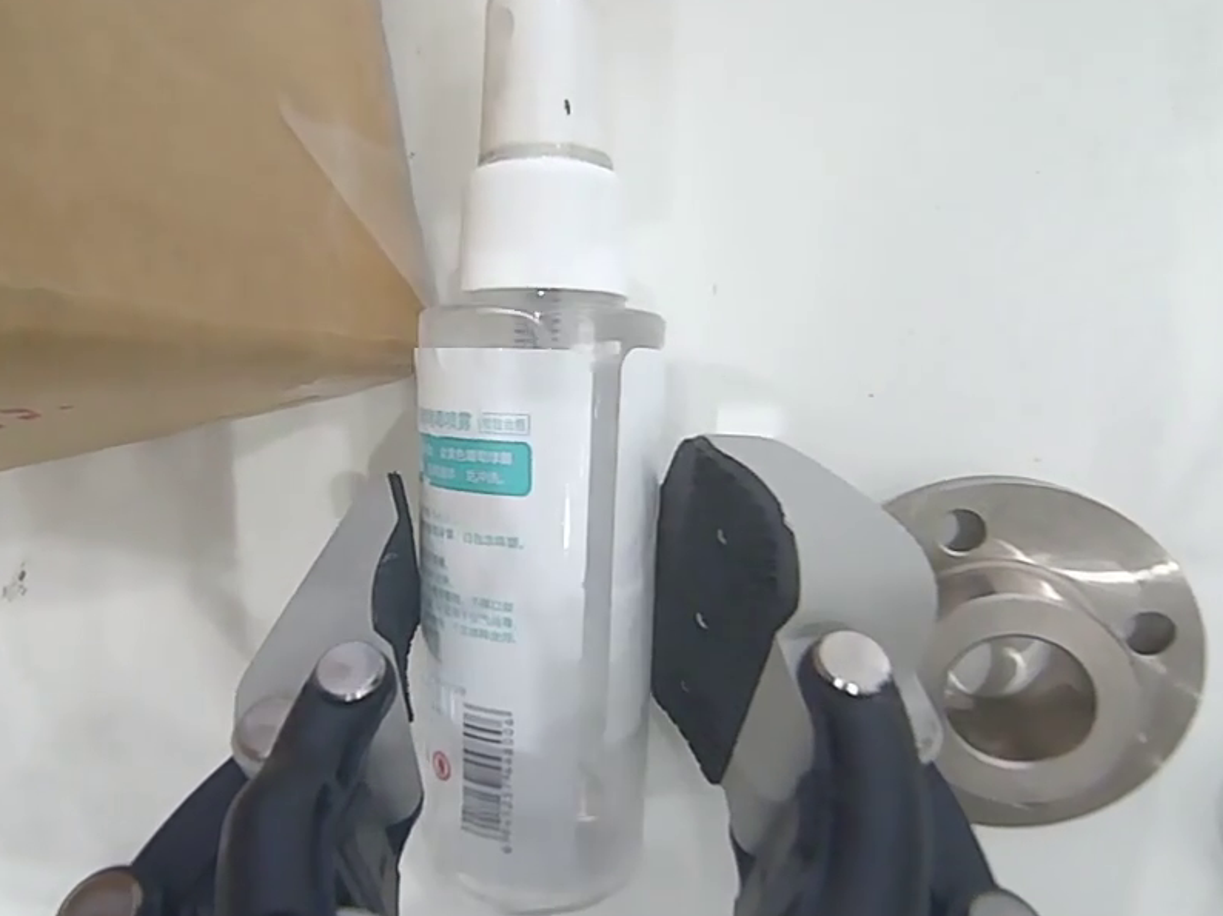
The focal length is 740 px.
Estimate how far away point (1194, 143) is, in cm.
9.7
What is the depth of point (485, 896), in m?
0.116
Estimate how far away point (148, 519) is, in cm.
18.5
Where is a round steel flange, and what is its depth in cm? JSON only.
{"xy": [1063, 670], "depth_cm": 9.8}
